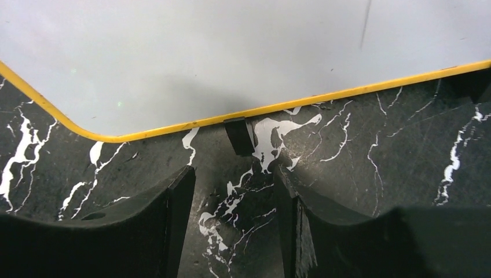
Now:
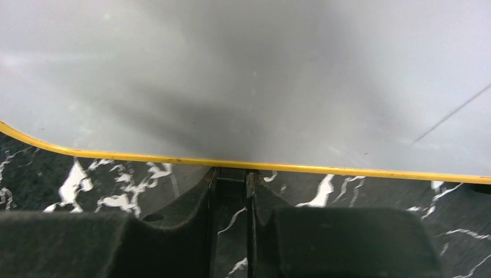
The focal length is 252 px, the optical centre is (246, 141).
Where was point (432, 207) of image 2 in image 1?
[95, 179]
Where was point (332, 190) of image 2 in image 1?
[12, 176]
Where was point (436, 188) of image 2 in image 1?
[94, 162]
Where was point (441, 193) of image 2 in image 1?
[99, 166]
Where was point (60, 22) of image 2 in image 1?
out of view
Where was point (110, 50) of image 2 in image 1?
out of view
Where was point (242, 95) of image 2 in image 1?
out of view
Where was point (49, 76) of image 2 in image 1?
out of view
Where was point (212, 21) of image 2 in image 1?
out of view
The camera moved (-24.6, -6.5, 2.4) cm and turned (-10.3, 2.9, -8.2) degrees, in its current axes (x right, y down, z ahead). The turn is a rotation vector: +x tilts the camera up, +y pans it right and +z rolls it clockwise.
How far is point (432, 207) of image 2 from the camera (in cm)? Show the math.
Match in image 1: (95, 179)
Lens distortion: small
With the camera's turn undone = (95, 179) rotated by (10.3, -2.9, 8.2) degrees = (77, 111)
Shift in x = 77 - 432 = -355 px
Pixels from centre = 77 - 246 = -169 px
Depth = (focal length * move right - pixels from centre * move ahead) / shift = (252 * (-24.6) - (-169) * 2.4) / (-355) = (-6199.2 - (-405.6)) / (-355) = -5793.6 / (-355) = 16.3 cm
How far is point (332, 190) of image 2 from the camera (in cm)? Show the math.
Match in image 1: (12, 176)
Lens distortion: small
With the camera's turn undone = (12, 176) rotated by (10.3, -2.9, 8.2) degrees = (-13, 95)
Shift in x = -13 - 332 = -345 px
Pixels from centre = -13 - 246 = -259 px
Depth = (focal length * move right - pixels from centre * move ahead) / shift = (252 * (-24.6) - (-259) * 2.4) / (-345) = (-6199.2 - (-621.6)) / (-345) = -5577.6 / (-345) = 16.2 cm
